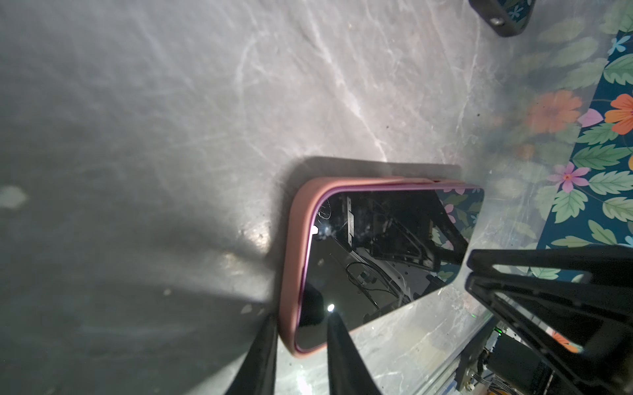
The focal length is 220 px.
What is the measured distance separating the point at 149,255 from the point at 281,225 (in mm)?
42

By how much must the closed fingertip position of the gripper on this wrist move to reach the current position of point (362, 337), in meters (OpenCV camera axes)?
(0.040, 0.035, 0.052)

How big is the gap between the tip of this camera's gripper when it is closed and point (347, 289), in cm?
2.5

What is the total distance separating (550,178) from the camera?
15.50 inches

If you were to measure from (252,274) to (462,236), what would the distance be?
152mm

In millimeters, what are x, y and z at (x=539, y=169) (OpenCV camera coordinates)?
(347, -43, 324)

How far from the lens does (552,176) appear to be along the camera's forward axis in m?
0.402

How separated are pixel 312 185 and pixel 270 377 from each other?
65mm

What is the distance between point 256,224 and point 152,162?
0.036m

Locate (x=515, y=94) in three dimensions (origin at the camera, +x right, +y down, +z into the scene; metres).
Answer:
(0.185, -0.087, 0.193)

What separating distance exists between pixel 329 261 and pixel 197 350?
5.7cm

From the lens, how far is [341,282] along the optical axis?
3.86 inches

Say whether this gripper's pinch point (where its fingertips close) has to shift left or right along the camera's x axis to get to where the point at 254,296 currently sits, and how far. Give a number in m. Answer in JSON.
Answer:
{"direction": "left", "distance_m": 0.019}

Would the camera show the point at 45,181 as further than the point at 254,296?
No

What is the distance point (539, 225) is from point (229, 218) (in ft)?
2.103

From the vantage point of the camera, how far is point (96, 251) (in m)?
0.056

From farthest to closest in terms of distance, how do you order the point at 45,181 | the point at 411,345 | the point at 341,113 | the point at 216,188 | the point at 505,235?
the point at 505,235
the point at 411,345
the point at 341,113
the point at 216,188
the point at 45,181

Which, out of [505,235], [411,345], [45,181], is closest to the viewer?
[45,181]

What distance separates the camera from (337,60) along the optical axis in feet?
0.268

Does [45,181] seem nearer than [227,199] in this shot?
Yes

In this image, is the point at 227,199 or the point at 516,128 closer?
the point at 227,199

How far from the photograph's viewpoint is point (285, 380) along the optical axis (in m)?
0.112

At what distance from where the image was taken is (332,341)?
0.080 meters

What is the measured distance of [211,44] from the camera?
0.059m

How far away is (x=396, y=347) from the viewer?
18.5cm

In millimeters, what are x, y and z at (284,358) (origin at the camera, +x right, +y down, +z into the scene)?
(-10, 72, 108)

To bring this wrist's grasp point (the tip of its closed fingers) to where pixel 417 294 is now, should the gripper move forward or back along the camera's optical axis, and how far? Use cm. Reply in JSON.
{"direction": "forward", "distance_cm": 5.1}
